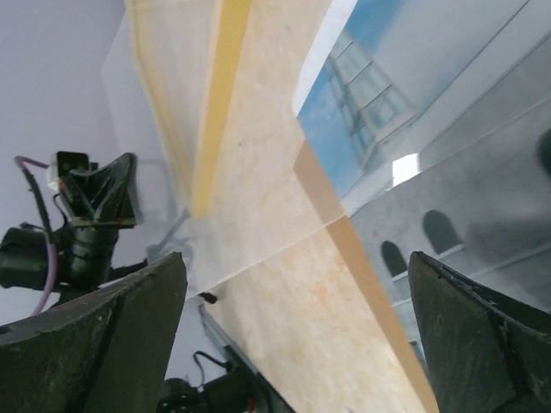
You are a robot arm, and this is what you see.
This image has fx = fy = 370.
Camera distance of the spot at pixel (229, 178)? Round it.
41 cm
Guess how far the spot at pixel (222, 361) is from the lens. Round it.
70 cm
Report the depth value at the spot at pixel (338, 317). Round it.
26 cm
